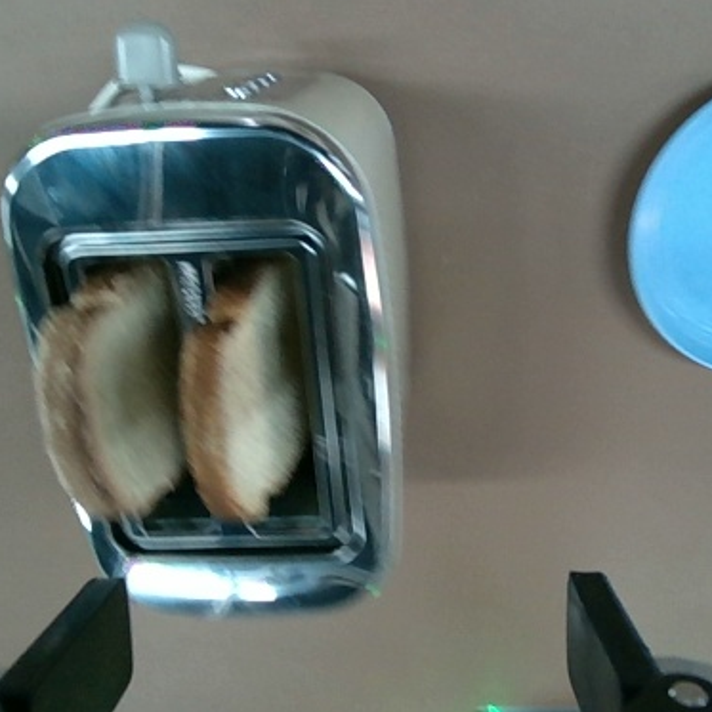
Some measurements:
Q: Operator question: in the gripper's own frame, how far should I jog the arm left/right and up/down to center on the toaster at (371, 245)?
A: 0.1 cm left, then 7.6 cm up
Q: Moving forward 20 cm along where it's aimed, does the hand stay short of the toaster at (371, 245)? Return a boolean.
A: false
